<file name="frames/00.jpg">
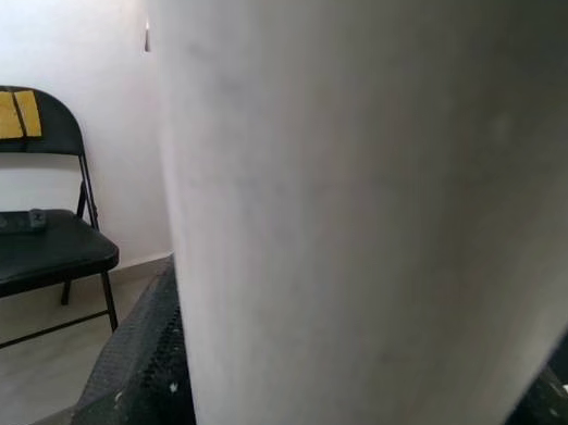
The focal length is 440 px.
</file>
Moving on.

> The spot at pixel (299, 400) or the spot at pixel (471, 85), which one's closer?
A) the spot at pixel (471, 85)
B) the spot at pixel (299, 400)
A
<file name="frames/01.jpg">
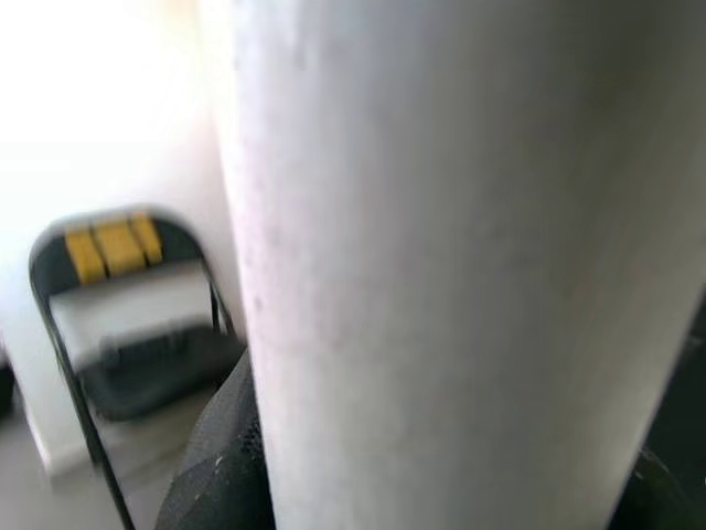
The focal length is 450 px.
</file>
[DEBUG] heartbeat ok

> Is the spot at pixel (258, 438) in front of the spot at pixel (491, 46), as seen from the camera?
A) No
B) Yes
A
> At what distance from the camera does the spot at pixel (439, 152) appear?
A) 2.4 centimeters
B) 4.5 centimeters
B
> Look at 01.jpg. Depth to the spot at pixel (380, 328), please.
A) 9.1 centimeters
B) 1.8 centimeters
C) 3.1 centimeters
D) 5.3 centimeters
D
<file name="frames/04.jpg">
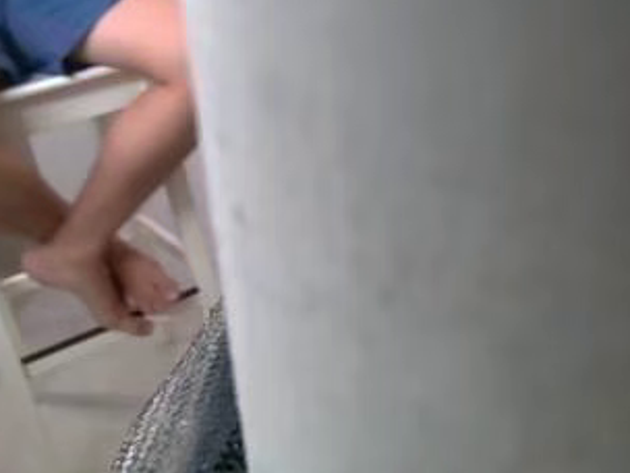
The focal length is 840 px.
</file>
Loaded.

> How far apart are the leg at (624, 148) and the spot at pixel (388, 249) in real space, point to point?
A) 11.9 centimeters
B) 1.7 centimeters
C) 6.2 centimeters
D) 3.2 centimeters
B
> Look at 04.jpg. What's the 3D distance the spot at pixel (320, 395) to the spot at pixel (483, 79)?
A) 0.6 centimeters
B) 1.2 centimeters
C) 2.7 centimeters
C
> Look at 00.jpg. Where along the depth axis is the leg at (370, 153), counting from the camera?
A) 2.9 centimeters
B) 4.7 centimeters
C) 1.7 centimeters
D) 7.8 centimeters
B
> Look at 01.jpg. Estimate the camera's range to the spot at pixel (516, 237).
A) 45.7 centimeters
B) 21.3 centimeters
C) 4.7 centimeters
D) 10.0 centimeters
C
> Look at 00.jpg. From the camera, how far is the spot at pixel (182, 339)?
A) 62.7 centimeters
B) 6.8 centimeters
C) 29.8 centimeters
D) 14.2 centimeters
B
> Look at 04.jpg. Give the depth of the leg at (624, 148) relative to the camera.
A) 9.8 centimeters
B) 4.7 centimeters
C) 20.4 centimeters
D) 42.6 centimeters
B
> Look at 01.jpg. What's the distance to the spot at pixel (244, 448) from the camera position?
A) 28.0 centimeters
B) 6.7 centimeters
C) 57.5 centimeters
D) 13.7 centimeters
B
